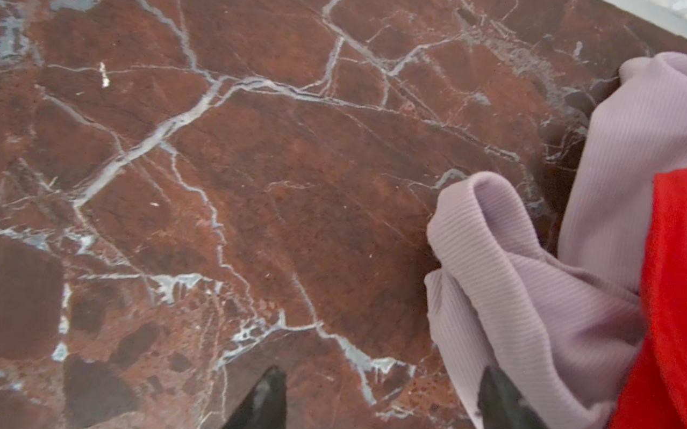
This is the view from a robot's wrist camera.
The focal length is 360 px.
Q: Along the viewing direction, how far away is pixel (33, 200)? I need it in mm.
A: around 170 millimetres
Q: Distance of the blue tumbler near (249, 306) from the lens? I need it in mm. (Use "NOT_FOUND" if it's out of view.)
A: NOT_FOUND
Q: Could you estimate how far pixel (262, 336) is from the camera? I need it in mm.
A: around 163 millimetres
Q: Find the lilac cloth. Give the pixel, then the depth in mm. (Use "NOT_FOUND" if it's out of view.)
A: (535, 297), 136 millimetres
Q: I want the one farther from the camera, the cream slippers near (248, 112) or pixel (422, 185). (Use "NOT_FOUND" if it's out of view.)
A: NOT_FOUND
